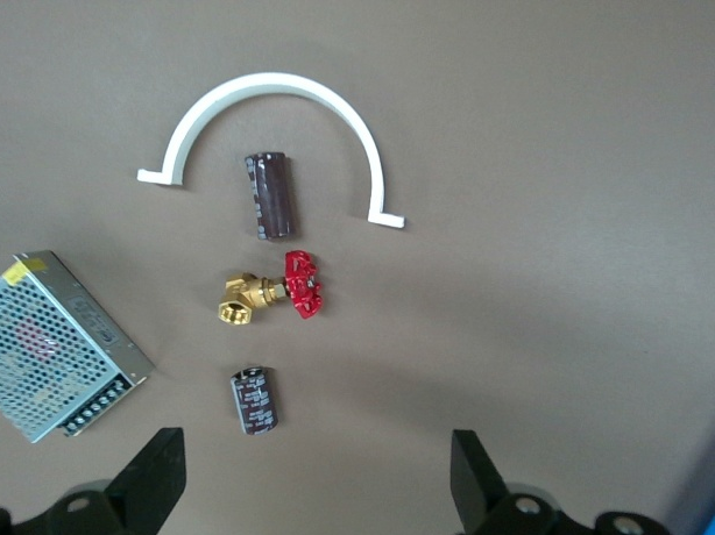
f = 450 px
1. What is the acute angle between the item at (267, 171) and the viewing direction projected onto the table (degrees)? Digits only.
7
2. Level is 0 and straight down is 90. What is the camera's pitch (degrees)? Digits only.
82
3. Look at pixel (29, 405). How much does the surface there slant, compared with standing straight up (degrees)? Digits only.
86
